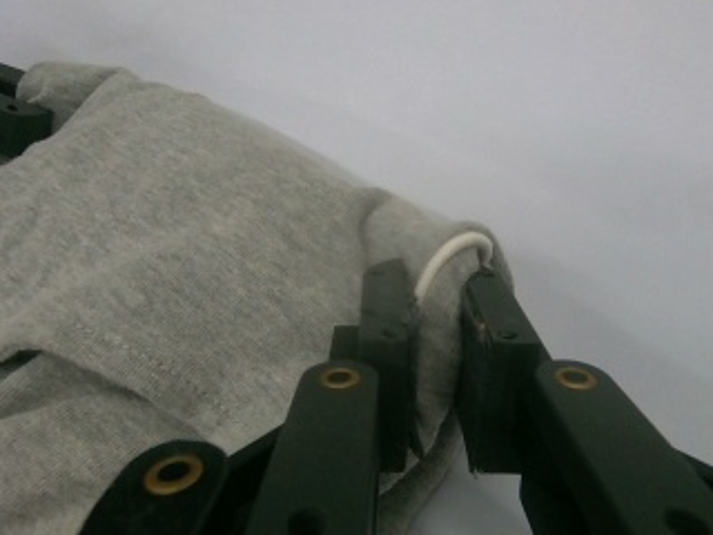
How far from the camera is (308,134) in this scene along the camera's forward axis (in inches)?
7.11

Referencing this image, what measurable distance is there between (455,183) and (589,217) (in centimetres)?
4.2

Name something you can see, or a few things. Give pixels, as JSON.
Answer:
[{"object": "white drawstring", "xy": [442, 255]}]

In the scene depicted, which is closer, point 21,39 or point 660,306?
point 660,306

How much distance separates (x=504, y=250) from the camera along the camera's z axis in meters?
0.138

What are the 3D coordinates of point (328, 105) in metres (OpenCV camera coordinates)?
(-0.010, -0.062, 0.187)

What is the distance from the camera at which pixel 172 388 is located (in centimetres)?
11.2

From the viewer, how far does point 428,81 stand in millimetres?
182

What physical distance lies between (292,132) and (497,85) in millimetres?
77

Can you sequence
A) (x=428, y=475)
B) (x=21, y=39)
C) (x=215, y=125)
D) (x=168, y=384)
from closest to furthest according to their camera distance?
(x=428, y=475) → (x=168, y=384) → (x=215, y=125) → (x=21, y=39)

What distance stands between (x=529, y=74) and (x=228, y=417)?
153 mm

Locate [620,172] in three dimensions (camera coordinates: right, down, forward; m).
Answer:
(0.081, -0.029, 0.143)

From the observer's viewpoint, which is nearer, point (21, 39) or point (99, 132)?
point (99, 132)

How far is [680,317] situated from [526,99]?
0.295ft

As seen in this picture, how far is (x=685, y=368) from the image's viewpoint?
0.365 ft

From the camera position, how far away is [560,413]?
62mm

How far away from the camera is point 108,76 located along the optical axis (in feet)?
0.661

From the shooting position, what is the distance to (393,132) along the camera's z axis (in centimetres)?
17.2
